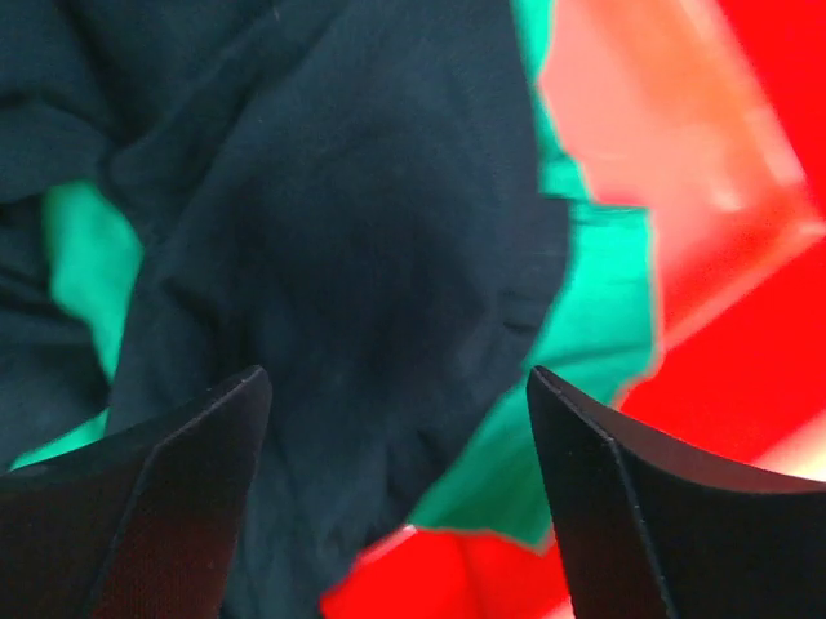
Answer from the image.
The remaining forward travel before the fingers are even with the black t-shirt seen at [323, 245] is 5.3 centimeters.
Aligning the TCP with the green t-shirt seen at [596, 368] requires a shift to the right.
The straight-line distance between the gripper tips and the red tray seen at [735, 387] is 12.8 centimeters.
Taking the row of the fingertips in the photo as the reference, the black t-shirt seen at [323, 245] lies above it.
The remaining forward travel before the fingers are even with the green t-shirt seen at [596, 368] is 3.5 centimeters.
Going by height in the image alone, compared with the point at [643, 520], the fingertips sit higher.
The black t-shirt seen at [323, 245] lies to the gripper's left.
